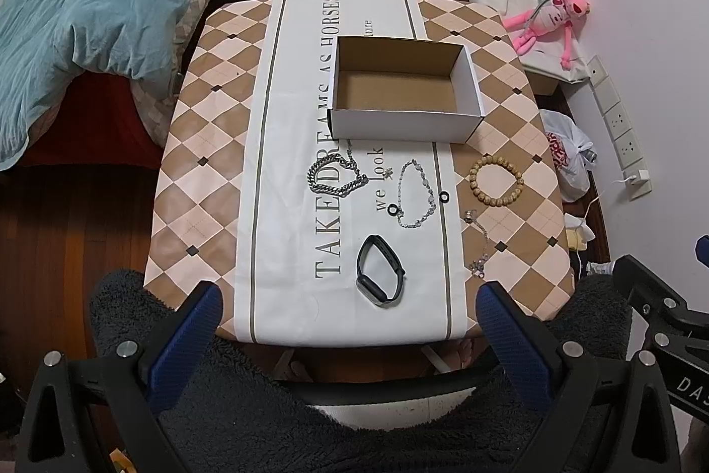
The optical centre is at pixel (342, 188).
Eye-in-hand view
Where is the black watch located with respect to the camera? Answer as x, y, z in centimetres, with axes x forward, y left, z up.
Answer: (32.0, -2.0, -9.6)
